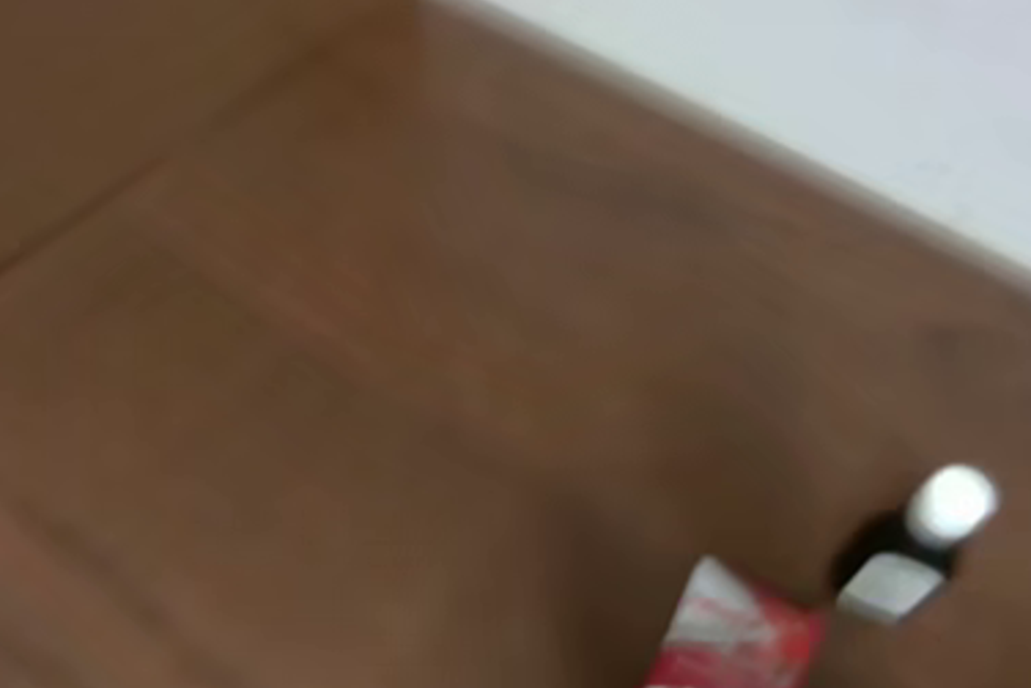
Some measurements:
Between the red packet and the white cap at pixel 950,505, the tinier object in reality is the white cap.
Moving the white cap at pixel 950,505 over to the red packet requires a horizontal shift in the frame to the left.
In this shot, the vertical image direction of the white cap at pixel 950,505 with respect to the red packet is up.
